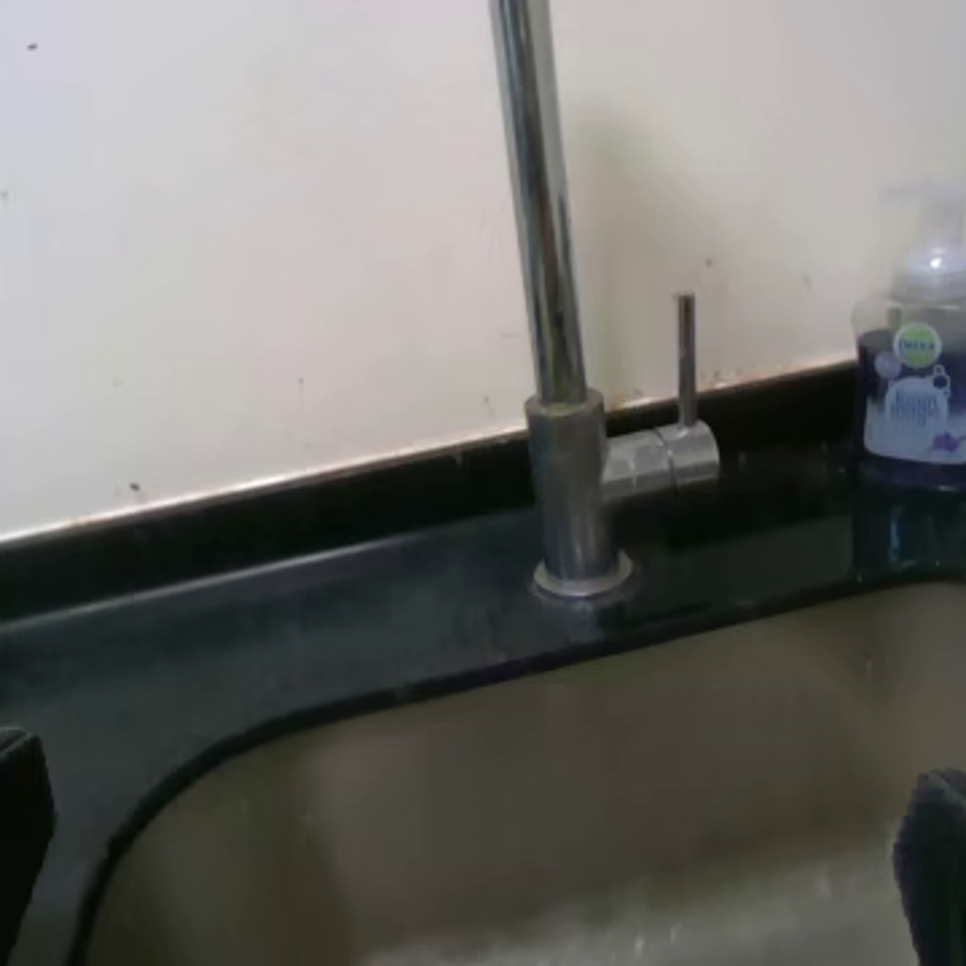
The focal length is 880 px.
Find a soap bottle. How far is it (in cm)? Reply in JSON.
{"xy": [935, 326], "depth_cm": 48.4}
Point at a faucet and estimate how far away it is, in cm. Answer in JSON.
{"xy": [594, 470], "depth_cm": 42.3}
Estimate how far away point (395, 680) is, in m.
0.400
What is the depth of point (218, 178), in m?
0.445
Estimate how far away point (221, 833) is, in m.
0.372
